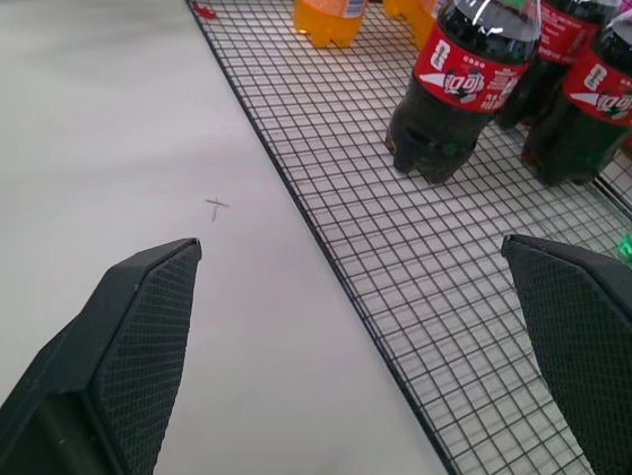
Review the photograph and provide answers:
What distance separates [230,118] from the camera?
313 millimetres

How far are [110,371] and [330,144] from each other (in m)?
0.279

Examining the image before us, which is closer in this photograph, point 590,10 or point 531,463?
point 531,463

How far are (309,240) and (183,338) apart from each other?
176mm

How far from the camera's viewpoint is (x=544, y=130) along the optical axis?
0.329m

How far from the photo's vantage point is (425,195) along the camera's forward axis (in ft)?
1.031

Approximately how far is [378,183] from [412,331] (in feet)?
0.363

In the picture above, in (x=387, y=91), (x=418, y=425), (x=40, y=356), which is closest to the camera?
(x=40, y=356)

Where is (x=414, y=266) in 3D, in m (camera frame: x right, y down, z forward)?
(0.060, 0.017, 0.272)

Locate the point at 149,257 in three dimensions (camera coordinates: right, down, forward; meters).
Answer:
(-0.031, 0.004, 0.082)

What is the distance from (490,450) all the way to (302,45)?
1.132ft

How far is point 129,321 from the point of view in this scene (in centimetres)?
6.6

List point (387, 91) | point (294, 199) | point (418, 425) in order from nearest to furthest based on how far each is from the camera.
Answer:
point (418, 425) → point (294, 199) → point (387, 91)

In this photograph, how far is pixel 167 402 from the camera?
8.0cm

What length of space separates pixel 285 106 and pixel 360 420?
0.749 feet

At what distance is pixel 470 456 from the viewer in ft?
0.685

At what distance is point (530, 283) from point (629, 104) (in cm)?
27.0

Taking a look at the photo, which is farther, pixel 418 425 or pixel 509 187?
pixel 509 187

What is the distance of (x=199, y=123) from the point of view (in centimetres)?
30.1

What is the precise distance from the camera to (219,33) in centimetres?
37.7

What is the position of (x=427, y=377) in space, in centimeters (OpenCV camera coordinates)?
(5.7, 7.1, 22.9)

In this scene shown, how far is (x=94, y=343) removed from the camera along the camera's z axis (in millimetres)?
62

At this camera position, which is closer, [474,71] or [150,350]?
[150,350]
